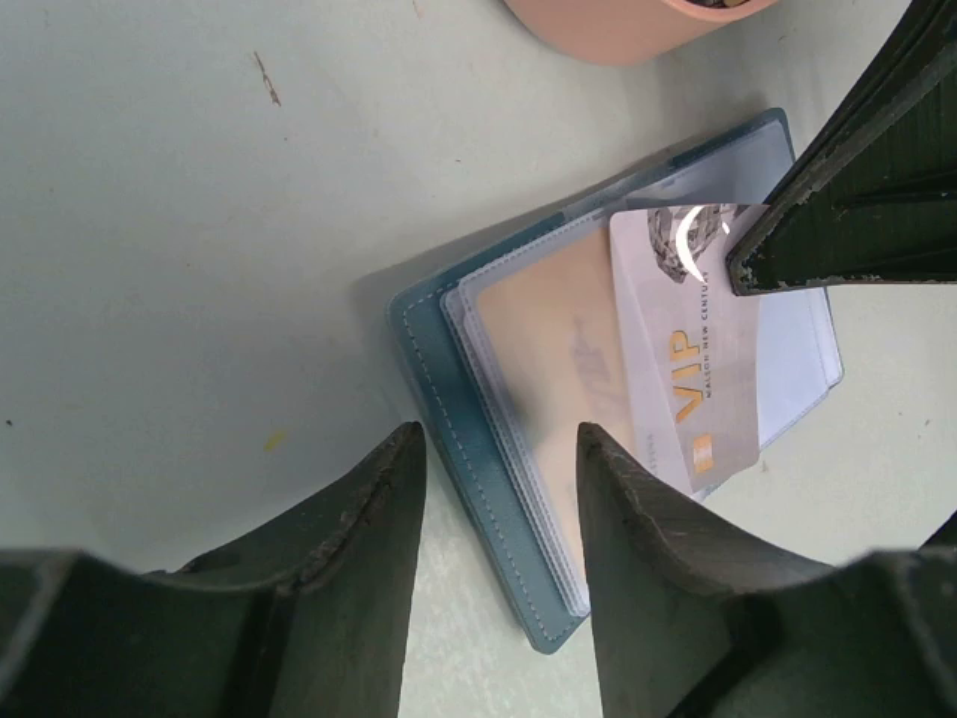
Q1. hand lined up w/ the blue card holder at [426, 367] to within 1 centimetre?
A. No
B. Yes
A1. A

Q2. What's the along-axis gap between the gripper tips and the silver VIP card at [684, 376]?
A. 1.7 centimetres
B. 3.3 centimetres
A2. B

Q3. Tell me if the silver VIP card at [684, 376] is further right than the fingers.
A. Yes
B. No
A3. A

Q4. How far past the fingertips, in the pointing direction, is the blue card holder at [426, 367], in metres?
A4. 0.009 metres

